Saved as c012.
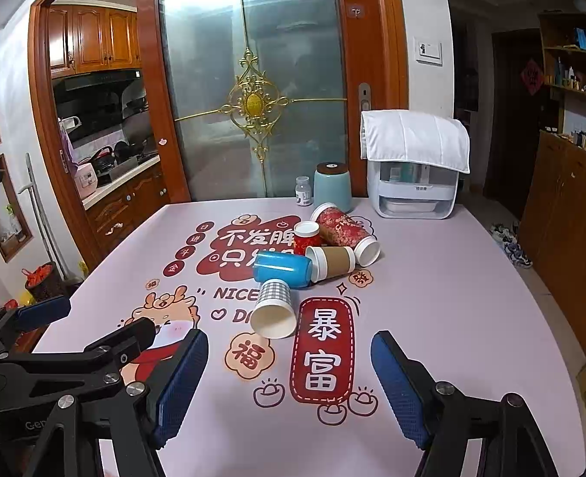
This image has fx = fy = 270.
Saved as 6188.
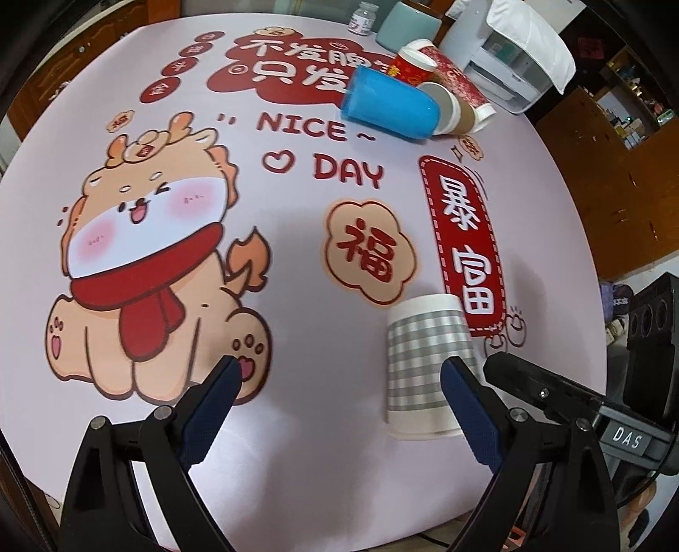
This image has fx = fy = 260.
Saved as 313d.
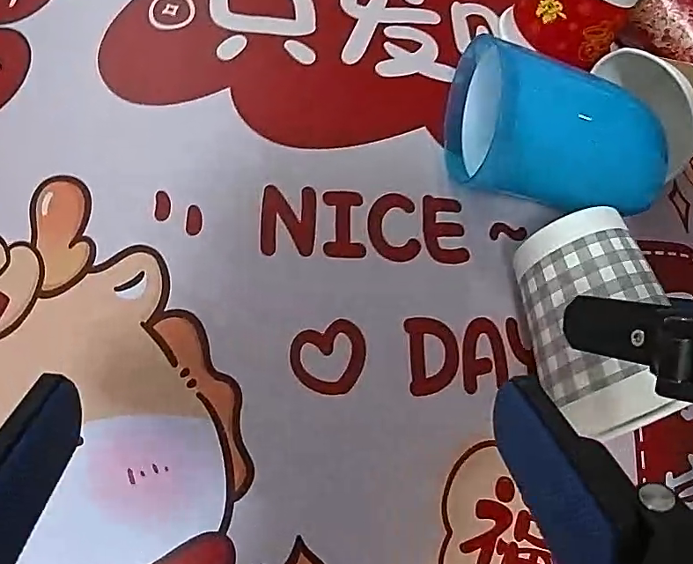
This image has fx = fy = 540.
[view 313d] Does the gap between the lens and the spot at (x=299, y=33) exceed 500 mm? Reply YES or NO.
NO
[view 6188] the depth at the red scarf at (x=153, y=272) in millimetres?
156 mm
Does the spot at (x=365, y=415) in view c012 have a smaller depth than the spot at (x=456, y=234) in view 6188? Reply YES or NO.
NO
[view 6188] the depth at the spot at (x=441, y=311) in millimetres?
161 mm
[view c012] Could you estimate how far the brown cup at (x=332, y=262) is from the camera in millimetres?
496 mm
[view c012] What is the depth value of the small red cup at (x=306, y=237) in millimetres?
548 mm
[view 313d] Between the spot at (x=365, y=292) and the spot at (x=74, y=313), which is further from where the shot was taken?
The spot at (x=365, y=292)
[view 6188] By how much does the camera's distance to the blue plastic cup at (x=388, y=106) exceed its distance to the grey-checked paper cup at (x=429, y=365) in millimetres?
68 mm
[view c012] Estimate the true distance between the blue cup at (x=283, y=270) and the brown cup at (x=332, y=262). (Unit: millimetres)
93 mm
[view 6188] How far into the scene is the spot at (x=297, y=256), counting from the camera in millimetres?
191 mm
